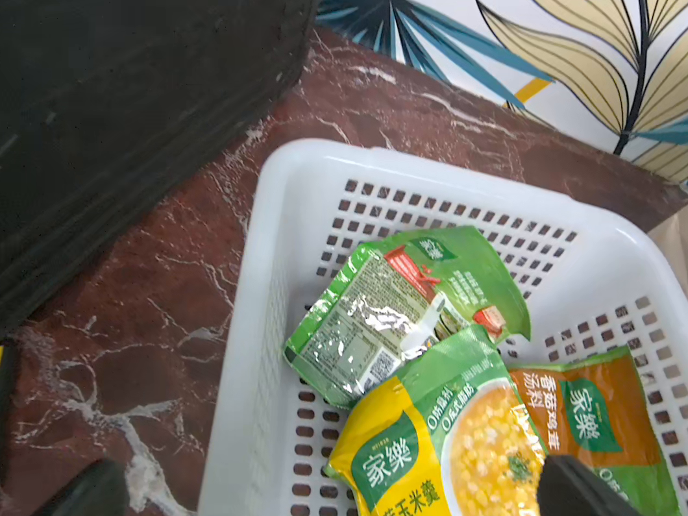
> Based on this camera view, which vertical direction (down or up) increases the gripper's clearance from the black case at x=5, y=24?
Down
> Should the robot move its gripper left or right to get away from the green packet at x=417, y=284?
Left
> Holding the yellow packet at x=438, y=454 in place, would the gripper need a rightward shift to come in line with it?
Yes
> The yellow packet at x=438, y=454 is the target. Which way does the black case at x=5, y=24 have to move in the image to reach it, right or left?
Right
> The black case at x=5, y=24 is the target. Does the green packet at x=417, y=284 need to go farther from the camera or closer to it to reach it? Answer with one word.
Closer
